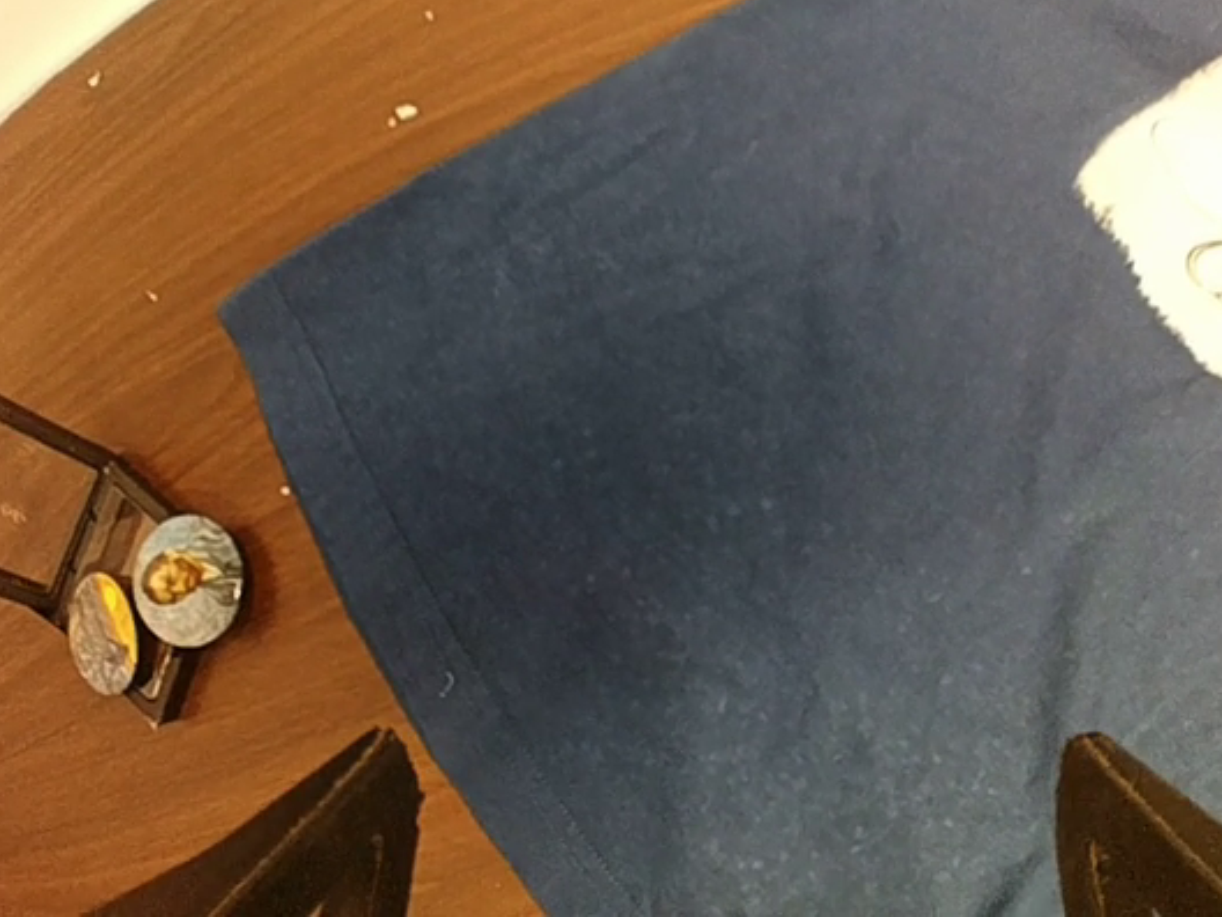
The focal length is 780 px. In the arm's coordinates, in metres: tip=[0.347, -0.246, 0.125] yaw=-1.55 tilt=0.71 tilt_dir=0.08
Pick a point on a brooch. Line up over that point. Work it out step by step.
Brooch: pixel (190, 582)
Going straight down, the gripper lands at: (758, 692)
Gap right in the picture ≈ -0.180 m
Gap up in the picture ≈ 0.020 m
Picture right, in the arm's axes = (cos(yaw), sin(yaw)) = (cos(-1.55), sin(-1.55)) = (0.021, -1.000)
Picture up, in the arm's axes = (-sin(yaw), cos(yaw)) = (1.000, 0.021)
Move = gap right × picture right + gap up × picture up = -0.180 × (0.021, -1.000) + 0.020 × (1.000, 0.021) = (0.016, 0.180) m
Goal = tip + move = (0.347, -0.246) + (0.016, 0.180) = (0.363, -0.066) m
Distance to move = √(0.016² + 0.180²) = 0.181 m
Lined up to begin with (within 0.02 m)? 0.181 ≥ 0.02, so no
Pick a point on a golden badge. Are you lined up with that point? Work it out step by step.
Golden badge: pixel (105, 631)
Going straight down, the gripper lands at: (758, 692)
Gap right in the picture ≈ -0.222 m
Gap up in the picture ≈ -0.002 m
Picture right, in the arm's axes = (cos(yaw), sin(yaw)) = (cos(-1.55), sin(-1.55)) = (0.021, -1.000)
Picture up, in the arm's axes = (-sin(yaw), cos(yaw)) = (1.000, 0.021)
Move = gap right × picture right + gap up × picture up = -0.222 × (0.021, -1.000) + (-0.002) × (1.000, 0.021) = (-0.007, 0.222) m
Goal = tip + move = (0.347, -0.246) + (-0.007, 0.222) = (0.340, -0.024) m
Distance to move = √((-0.007)² + 0.222²) = 0.222 m
Lined up (within 0.02 m)? 0.222 ≥ 0.02, so no
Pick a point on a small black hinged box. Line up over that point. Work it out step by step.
Small black hinged box: pixel (61, 536)
Going straight down, the gripper lands at: (758, 692)
Gap right in the picture ≈ -0.256 m
Gap up in the picture ≈ 0.028 m
Picture right, in the arm's axes = (cos(yaw), sin(yaw)) = (cos(-1.55), sin(-1.55)) = (0.021, -1.000)
Picture up, in the arm's axes = (-sin(yaw), cos(yaw)) = (1.000, 0.021)
Move = gap right × picture right + gap up × picture up = -0.256 × (0.021, -1.000) + 0.028 × (1.000, 0.021) = (0.023, 0.257) m
Goal = tip + move = (0.347, -0.246) + (0.023, 0.257) = (0.370, 0.011) m
Distance to move = √(0.023² + 0.257²) = 0.258 m
Lined up to begin with (within 0.02 m)? 0.258 ≥ 0.02, so no
